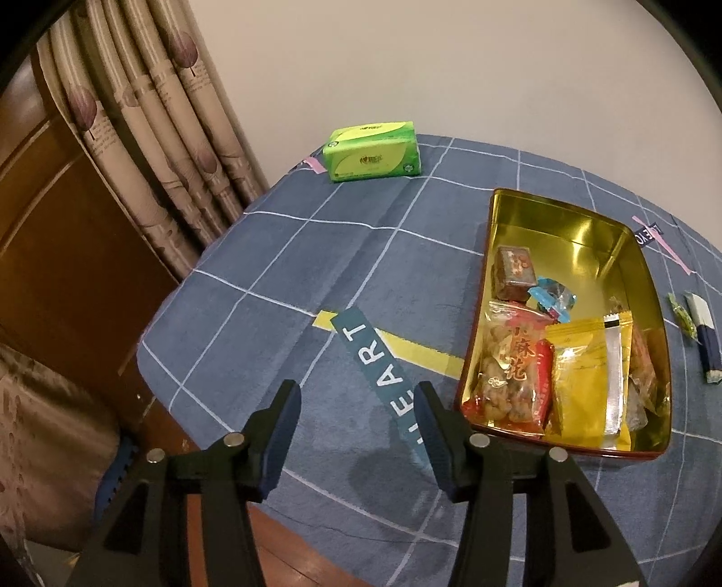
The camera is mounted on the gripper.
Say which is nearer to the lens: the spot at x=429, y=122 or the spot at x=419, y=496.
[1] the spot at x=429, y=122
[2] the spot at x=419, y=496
[2]
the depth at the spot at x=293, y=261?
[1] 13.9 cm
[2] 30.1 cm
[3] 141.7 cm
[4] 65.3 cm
[2]
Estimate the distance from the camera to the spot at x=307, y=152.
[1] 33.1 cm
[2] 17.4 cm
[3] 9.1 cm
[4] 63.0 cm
[4]
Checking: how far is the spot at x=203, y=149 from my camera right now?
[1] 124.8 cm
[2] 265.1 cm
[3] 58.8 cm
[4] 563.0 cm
[3]
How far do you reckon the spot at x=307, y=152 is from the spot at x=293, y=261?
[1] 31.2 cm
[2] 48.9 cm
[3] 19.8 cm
[2]
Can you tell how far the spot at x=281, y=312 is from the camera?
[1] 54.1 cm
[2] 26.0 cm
[2]
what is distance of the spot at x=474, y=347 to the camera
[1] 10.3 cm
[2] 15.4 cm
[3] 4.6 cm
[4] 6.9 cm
[2]
